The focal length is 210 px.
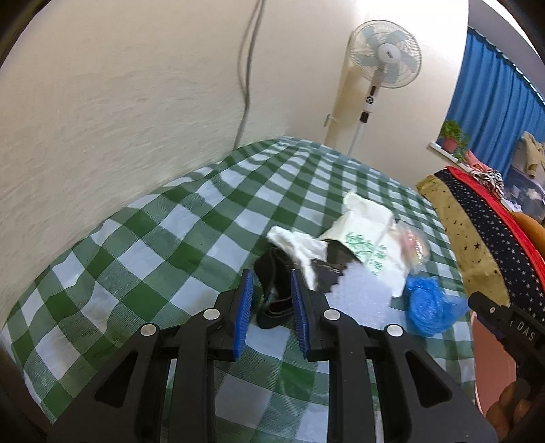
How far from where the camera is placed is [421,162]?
1.235 meters

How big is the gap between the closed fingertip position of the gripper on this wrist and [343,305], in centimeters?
5.7

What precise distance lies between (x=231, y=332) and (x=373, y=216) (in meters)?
0.208

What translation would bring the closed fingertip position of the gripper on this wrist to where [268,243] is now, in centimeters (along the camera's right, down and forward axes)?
(-0.4, -1.3, 8.6)

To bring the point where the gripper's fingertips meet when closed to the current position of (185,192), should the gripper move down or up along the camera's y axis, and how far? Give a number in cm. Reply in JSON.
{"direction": "up", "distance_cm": 6.9}

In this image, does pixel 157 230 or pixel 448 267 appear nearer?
pixel 157 230

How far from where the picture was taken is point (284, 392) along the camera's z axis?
10.7 centimetres

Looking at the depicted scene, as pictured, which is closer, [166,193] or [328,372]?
[328,372]

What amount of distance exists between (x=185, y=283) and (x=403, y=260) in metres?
0.234

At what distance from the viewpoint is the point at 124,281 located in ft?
0.418

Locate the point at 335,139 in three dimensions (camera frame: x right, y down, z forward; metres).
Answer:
(0.467, -0.616, 1.425)

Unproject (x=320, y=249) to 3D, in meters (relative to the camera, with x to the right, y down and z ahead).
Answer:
(0.047, 0.026, 0.202)

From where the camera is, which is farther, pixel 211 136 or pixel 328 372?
pixel 211 136

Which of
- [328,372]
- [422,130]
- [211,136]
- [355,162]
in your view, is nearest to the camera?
[328,372]

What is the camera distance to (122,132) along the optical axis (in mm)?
151

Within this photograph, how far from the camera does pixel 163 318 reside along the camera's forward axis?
0.121 meters

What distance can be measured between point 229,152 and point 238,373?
345mm

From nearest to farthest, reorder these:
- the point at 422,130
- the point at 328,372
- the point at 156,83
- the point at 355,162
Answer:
the point at 328,372 < the point at 156,83 < the point at 355,162 < the point at 422,130

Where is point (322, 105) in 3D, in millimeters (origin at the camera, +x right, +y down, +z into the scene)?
(236, -561, 876)

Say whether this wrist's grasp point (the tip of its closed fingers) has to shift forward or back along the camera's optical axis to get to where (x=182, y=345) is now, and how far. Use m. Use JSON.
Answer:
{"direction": "back", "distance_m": 0.073}

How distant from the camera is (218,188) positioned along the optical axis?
25.1 centimetres

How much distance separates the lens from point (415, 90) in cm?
97.5

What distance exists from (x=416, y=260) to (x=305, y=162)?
0.294 meters

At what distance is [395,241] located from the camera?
0.227m

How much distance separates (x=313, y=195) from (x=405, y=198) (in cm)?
27.7

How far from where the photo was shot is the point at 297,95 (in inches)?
20.86

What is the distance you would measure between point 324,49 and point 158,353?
823mm
